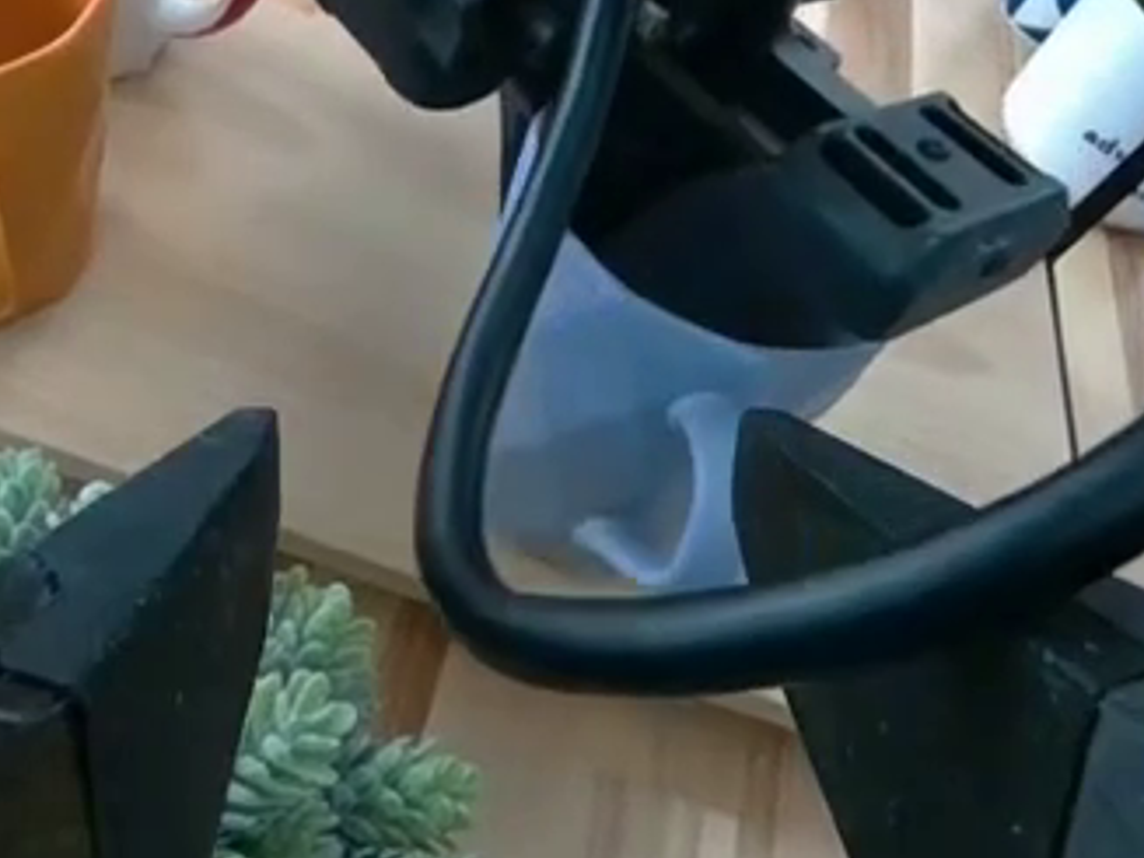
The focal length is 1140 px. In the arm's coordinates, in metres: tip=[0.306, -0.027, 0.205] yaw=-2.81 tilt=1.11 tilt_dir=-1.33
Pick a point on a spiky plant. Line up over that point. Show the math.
Spiky plant: at (316, 796)
Where the gripper would land: (366, 826)
Offset right in the picture ≈ -0.009 m
Offset up in the picture ≈ 0.000 m
Picture right, in the arm's axes = (cos(yaw), sin(yaw)) = (cos(-2.81), sin(-2.81)) = (-0.946, -0.326)
Picture up, in the arm's axes = (-sin(yaw), cos(yaw)) = (0.326, -0.946)
Move = offset right × picture right + offset up × picture up = -0.009 × (-0.946, -0.326) + 0.000 × (0.326, -0.946) = (0.009, 0.003) m
Target = tip + move = (0.306, -0.027) + (0.009, 0.003) = (0.315, -0.024) m
Distance to move = √(0.009² + 0.003²) = 0.009 m
Lined up before moving (within 0.02 m)? 0.009 < 0.02, so yes
